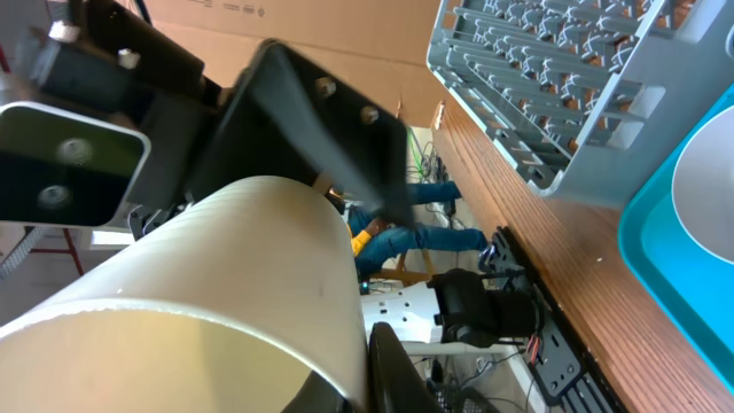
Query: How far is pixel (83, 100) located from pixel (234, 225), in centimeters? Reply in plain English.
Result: The segment joining pixel (83, 100) and pixel (234, 225) has a length of 8.4 centimeters.
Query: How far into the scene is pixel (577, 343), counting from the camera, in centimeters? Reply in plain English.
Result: Looking through the camera, pixel (577, 343) is about 44.1 centimeters away.
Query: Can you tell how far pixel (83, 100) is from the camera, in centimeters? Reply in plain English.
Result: In this image, the depth of pixel (83, 100) is roughly 12.4 centimeters.
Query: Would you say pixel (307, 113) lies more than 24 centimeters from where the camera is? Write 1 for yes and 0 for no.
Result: 0
